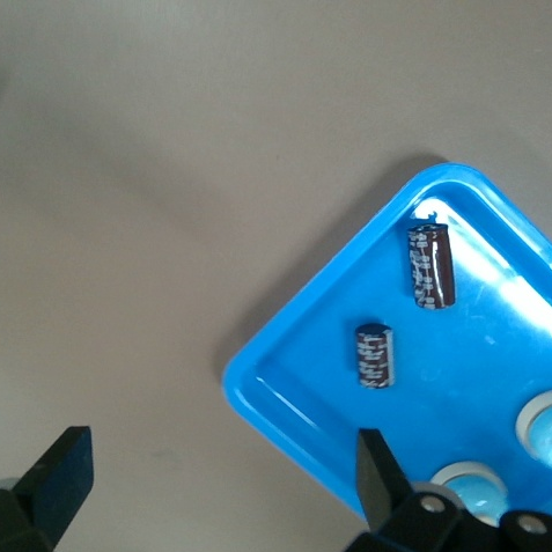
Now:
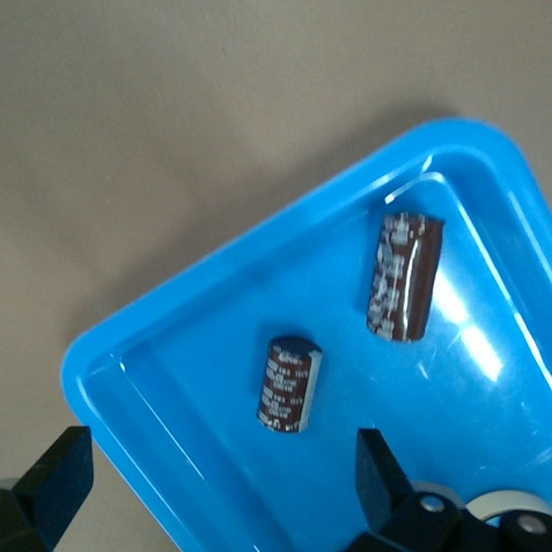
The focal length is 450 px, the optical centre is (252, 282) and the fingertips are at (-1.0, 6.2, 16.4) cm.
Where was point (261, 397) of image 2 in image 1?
[359, 369]
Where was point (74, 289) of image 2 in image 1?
[212, 332]
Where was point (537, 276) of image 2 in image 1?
[519, 245]
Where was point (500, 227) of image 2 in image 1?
[486, 220]
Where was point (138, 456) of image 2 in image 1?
[286, 431]
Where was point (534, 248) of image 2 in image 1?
[511, 229]
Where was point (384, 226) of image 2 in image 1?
[410, 238]
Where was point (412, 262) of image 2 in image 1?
[434, 256]
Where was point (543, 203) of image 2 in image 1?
[508, 202]
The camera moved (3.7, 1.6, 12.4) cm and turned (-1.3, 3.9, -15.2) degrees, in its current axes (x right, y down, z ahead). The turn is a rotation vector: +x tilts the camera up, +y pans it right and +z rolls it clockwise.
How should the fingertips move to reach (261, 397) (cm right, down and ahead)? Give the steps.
Same point in image 1: (359, 369)
Lens distortion: small
Without the rotation = (359, 369) rotated by (1.3, -3.9, 15.2) degrees = (302, 378)
Shift in x = 302 - 261 = 41 px
Pixels from centre = 302 - 252 = 50 px
Depth = (focal length × move right - pixels from centre × move ahead) / shift = (450 × 3.7 - 50 × 12.4) / 41 = (1665 - 620) / 41 = 1045 / 41 = 25.5 cm
Right of the camera = (x - centre x) × depth / focal length = (261 - 252) × 25.5 / 450 = 0.5 cm
Down from the camera = (y - centre y) × depth / focal length = (397 - 282) × 25.5 / 450 = 6.5 cm
From the fingertips = (right, down, depth) - fingertips = (0.5, 6.5, 25.5) - (-1.0, 6.2, 16.4) = (1.5, 0.3, 9.1) cm
Between the fingers? no
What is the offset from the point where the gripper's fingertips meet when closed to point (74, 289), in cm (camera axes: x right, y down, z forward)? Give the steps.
Same point in image 1: (212, 332)
Lens distortion: small
Without the rotation = (212, 332) rotated by (1.3, -3.9, 15.2) degrees = (171, 306)
Shift in x = 171 - 74 = 97 px
Pixels from centre = 171 - 252 = -81 px
Depth = (focal length × move right - pixels from centre × move ahead) / shift = (450 × 3.7 - (-81) × 12.4) / 97 = (1665 - (-1004.4)) / 97 = 2669.4 / 97 = 27.5 cm
Right of the camera = (x - centre x) × depth / focal length = (74 - 252) × 27.5 / 450 = -10.9 cm
Down from the camera = (y - centre y) × depth / focal length = (289 - 282) × 27.5 / 450 = 0.4 cm
From the fingertips = (right, down, depth) - fingertips = (-10.9, 0.4, 27.5) - (-1.0, 6.2, 16.4) = (-9.9, -5.8, 11.1) cm
Between the fingers? no
